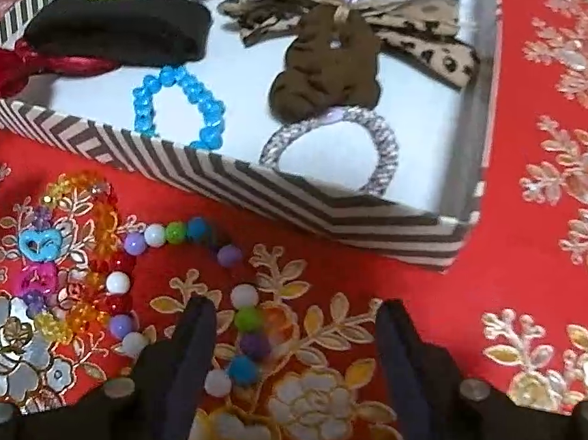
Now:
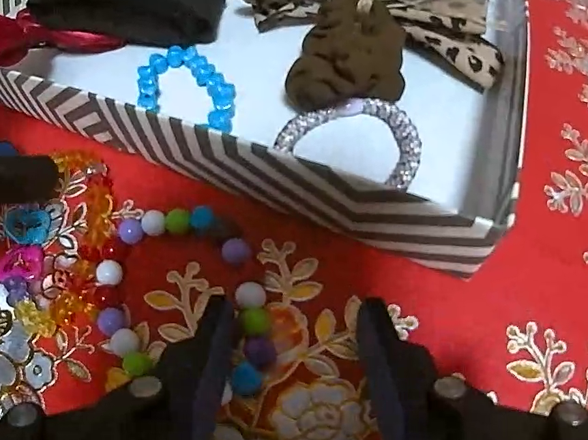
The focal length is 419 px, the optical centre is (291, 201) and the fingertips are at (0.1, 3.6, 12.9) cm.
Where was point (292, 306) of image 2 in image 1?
[283, 304]
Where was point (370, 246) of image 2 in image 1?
[350, 247]
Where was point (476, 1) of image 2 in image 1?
[448, 4]
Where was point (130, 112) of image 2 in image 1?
[127, 136]
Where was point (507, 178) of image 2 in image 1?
[474, 177]
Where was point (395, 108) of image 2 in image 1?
[373, 114]
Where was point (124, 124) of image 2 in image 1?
[122, 146]
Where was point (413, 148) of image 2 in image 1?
[390, 152]
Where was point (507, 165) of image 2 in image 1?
[474, 164]
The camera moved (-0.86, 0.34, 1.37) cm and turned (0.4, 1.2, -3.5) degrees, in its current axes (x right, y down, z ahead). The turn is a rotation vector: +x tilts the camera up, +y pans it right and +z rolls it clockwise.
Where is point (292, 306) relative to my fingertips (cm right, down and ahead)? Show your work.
In image 1: (283, 304)
Lens distortion: small
Corrected for the turn = (283, 304) rotated by (-0.4, -1.2, 3.5) degrees = (268, 306)
Parallax in x = 268 - 292 = -24 px
Pixels from centre = 268 - 291 = -23 px
Depth = (focal length * move right - pixels from centre * move ahead) / parallax = (419 * (-0.86) - (-23) * 1.37) / (-24) = (-360.34 - (-31.51)) / (-24) = -328.83 / (-24) = 13.7 cm
Right of the camera = (x - centre x) * depth / focal length = (292 - 291) * 13.7 / 419 = 0.0 cm
Down from the camera = (y - centre y) * depth / focal length = (306 - 201) * 13.7 / 419 = 3.4 cm
From the fingertips = (right, down, depth) - fingertips = (0.0, 3.4, 13.7) - (0.1, 3.6, 12.9) = (-0.1, -0.2, 0.8) cm
Between the fingers? maybe
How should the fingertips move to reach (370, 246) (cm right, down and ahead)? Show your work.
In image 1: (350, 247)
Lens distortion: small
Corrected for the turn = (350, 247) rotated by (-0.4, -1.2, 3.5) degrees = (338, 253)
Parallax in x = 338 - 370 = -32 px
Pixels from centre = 338 - 291 = 47 px
Depth = (focal length * move right - pixels from centre * move ahead) / parallax = (419 * (-0.86) - 47 * 1.37) / (-32) = (-360.34 - 64.39) / (-32) = -424.73 / (-32) = 13.3 cm
Right of the camera = (x - centre x) * depth / focal length = (370 - 291) * 13.3 / 419 = 2.5 cm
Down from the camera = (y - centre y) * depth / focal length = (246 - 201) * 13.3 / 419 = 1.4 cm
From the fingertips = (right, down, depth) - fingertips = (2.5, 1.4, 13.3) - (0.1, 3.6, 12.9) = (2.4, -2.2, 0.4) cm
Between the fingers? no
